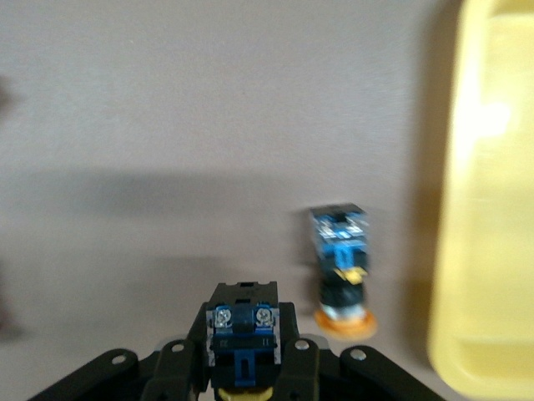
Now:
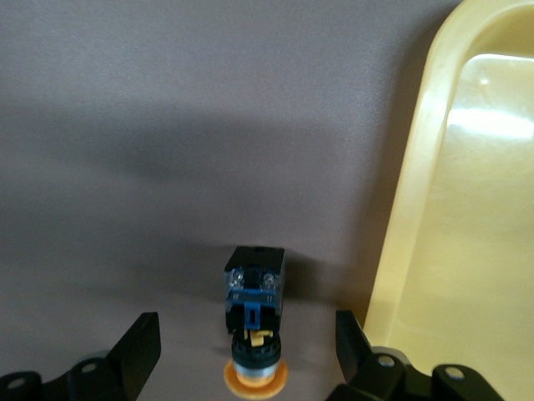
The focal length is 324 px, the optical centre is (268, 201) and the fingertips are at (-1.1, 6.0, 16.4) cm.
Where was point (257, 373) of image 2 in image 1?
[348, 311]
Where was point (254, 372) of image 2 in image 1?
[344, 310]
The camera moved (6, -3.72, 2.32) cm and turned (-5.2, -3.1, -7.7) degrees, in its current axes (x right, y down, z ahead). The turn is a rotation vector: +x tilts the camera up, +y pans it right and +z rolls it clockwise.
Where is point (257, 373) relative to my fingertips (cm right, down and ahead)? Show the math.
Same point in image 1: (348, 311)
Lens distortion: small
Without the rotation = (348, 311) rotated by (5.2, 3.1, 7.7) degrees = (351, 291)
Disparity in x = 351 - 257 = 94 px
Pixels from centre = 351 - 268 = 83 px
Depth = (focal length × move right - pixels from centre × move ahead) / disparity = (324 × 6 - 83 × 2.32) / 94 = (1944 - 192.56) / 94 = 1751.44 / 94 = 18.6 cm
Right of the camera = (x - centre x) × depth / focal length = (257 - 268) × 18.6 / 324 = -0.6 cm
Down from the camera = (y - centre y) × depth / focal length = (373 - 201) × 18.6 / 324 = 9.9 cm
From the fingertips = (right, down, depth) - fingertips = (-0.6, 9.9, 18.6) - (-1.1, 6.0, 16.4) = (0.5, 3.9, 2.2) cm
Would the fingertips close on that exact spot? no
